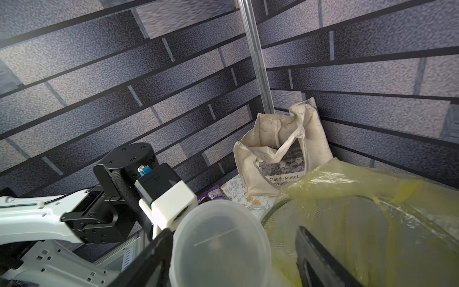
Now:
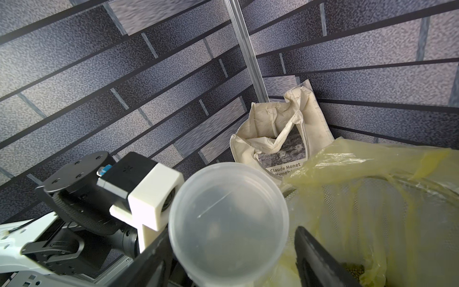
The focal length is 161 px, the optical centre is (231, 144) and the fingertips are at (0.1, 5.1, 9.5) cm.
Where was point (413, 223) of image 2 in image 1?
[393, 242]
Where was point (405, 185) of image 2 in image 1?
[388, 207]
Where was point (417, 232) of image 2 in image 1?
[396, 250]
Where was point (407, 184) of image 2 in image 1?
[389, 206]
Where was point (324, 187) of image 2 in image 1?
[317, 200]
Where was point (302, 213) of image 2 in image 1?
[296, 223]
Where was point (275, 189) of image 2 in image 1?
[273, 198]
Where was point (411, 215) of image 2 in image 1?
[391, 234]
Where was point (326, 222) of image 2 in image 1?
[317, 233]
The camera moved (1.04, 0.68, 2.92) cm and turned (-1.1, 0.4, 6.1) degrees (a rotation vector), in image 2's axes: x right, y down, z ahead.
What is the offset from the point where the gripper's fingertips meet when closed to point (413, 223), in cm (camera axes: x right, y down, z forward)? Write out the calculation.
Match in image 1: (393, 242)
Lens distortion: small
Corrected for the turn = (393, 242) rotated by (1.1, -0.4, -6.1) degrees = (398, 220)
Parallax in x = 398 - 413 = -15 px
Pixels from centre = 398 - 231 = 167 px
Depth = (focal length · move right - pixels from centre · move ahead) / parallax = (161 · 1.04 - 167 · 2.92) / (-15) = (167.44 - 487.64) / (-15) = -320.2 / (-15) = 21.3 cm
Right of the camera ≈ 24.3 cm
Down from the camera ≈ 9.8 cm
Offset = (right, down, depth) - fingertips = (24.3, 9.8, 21.3) - (0.1, 5.1, 9.5) = (24.2, 4.7, 11.8) cm
Between the fingers? no
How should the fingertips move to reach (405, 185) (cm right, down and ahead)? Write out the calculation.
Match in image 1: (388, 207)
Lens distortion: small
Corrected for the turn = (388, 207) rotated by (1.1, -0.4, -6.1) degrees = (390, 186)
Parallax in x = 390 - 405 = -15 px
Pixels from centre = 390 - 231 = 159 px
Depth = (focal length · move right - pixels from centre · move ahead) / parallax = (161 · 1.04 - 159 · 2.92) / (-15) = (167.44 - 464.28) / (-15) = -296.84 / (-15) = 19.8 cm
Right of the camera ≈ 21.5 cm
Down from the camera ≈ 4.7 cm
Offset = (right, down, depth) - fingertips = (21.5, 4.7, 19.8) - (0.1, 5.1, 9.5) = (21.4, -0.4, 10.3) cm
Between the fingers? no
